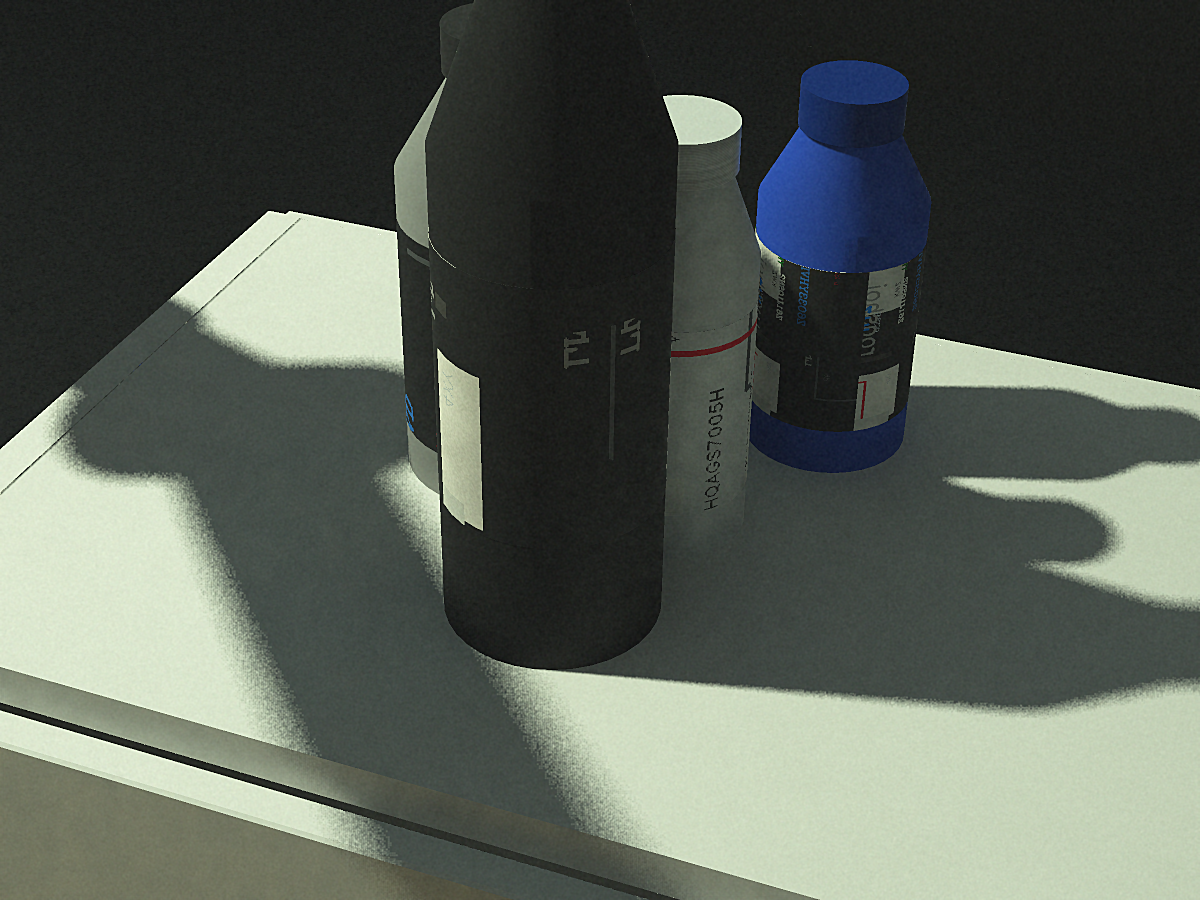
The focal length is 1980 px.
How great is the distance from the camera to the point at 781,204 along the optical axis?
22.03 inches

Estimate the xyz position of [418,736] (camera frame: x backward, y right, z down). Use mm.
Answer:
(-499, -46, 72)

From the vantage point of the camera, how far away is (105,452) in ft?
1.97

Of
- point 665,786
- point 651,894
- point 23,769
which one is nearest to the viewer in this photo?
point 665,786

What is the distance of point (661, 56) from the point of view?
143.10 inches

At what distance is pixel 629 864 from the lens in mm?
472

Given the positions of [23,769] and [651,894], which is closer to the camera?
[23,769]

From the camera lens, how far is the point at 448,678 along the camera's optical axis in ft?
1.70

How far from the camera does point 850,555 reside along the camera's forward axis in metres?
0.56

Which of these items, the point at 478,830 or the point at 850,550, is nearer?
the point at 478,830

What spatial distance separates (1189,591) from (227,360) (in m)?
0.31

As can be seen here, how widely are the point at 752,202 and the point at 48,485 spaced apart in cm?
263.4

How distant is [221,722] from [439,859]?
0.07m

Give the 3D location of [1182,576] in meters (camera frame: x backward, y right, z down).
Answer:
(-0.557, 0.164, 0.036)

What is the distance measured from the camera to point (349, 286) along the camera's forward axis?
687mm

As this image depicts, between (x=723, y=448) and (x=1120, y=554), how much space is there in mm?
120

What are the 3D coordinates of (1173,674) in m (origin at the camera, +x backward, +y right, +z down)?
(-0.522, 0.151, 0.059)

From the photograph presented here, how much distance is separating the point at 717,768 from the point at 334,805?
0.24 m

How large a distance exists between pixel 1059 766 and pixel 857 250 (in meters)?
0.15

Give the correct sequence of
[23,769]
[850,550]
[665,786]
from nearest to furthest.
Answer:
1. [665,786]
2. [23,769]
3. [850,550]

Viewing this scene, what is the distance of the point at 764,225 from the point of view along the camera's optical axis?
56.8cm

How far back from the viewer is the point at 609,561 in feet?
1.66

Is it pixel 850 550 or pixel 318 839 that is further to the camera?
pixel 850 550
